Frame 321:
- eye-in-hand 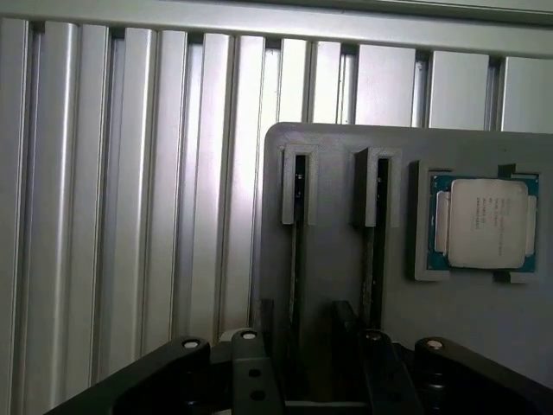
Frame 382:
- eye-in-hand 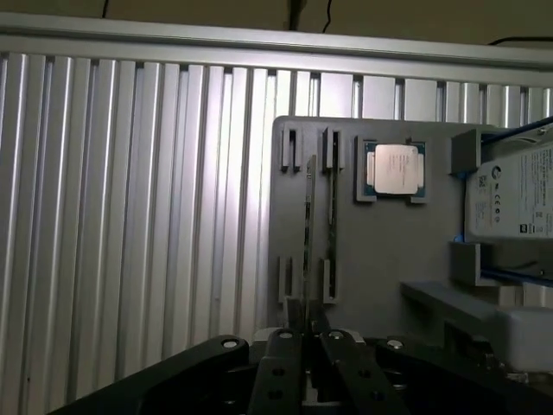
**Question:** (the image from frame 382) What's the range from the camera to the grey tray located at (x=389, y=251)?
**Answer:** 297 mm

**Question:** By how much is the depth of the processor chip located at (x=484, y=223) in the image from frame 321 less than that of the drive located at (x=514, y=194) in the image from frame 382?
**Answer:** 78 mm

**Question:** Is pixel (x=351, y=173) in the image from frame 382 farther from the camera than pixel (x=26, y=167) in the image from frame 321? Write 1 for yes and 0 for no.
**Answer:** 1

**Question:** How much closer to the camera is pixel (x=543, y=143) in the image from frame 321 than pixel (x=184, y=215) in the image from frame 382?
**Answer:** 129 mm

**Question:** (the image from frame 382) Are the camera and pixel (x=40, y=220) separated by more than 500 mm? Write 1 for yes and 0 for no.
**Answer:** 0

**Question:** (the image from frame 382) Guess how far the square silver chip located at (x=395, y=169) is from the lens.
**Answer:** 286 mm

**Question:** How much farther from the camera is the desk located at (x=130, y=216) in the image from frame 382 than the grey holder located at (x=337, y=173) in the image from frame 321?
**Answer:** 133 mm

